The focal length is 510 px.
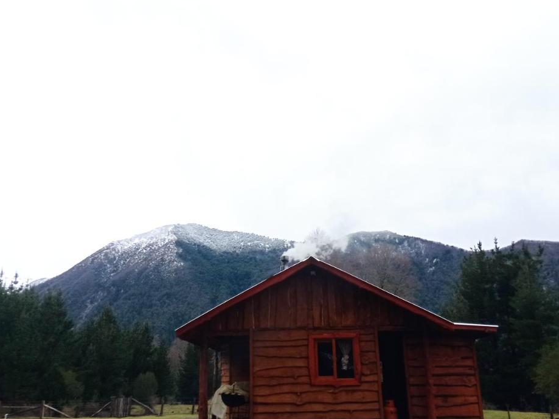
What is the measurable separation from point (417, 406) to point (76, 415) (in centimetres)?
2757

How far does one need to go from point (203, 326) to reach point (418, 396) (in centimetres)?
763

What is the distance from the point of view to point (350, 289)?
56.3ft

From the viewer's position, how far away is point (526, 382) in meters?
38.5

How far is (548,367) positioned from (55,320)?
128 ft

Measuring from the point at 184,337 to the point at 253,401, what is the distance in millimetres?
3251

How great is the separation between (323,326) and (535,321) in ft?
95.0

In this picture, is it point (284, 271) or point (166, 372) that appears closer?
point (284, 271)

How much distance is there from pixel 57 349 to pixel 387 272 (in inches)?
1290

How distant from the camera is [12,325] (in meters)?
40.2

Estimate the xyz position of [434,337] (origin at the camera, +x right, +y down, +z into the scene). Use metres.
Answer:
(5.37, 4.44, 17.17)

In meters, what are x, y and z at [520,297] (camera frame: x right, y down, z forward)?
(19.44, 7.09, 39.86)

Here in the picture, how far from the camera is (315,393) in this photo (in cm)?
1621

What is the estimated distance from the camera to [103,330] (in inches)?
1929

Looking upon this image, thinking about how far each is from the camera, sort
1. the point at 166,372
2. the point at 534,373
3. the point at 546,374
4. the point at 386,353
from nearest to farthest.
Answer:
the point at 386,353, the point at 546,374, the point at 534,373, the point at 166,372

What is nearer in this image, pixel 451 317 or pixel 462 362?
pixel 462 362

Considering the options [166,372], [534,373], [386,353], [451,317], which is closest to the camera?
[386,353]

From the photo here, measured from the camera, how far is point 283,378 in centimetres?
1634

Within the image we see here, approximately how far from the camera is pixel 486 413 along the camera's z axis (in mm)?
27513

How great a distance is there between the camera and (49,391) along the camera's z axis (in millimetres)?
39570

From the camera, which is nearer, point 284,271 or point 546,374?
point 284,271

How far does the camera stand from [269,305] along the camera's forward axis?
55.7 ft

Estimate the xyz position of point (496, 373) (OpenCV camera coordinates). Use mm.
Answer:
(17630, 13313, 39984)
